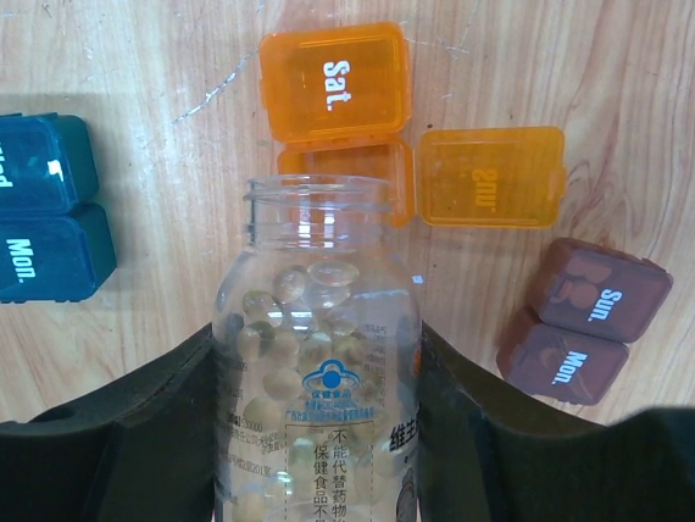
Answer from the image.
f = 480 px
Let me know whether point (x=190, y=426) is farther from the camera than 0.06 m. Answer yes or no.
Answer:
Yes.
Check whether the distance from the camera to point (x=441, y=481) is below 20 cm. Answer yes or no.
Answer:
Yes.
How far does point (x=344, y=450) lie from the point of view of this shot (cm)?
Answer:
9.5 cm.
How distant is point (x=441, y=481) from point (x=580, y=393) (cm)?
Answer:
10.5 cm.
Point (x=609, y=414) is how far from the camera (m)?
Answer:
0.207 m.
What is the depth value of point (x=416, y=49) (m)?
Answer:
0.147 m.
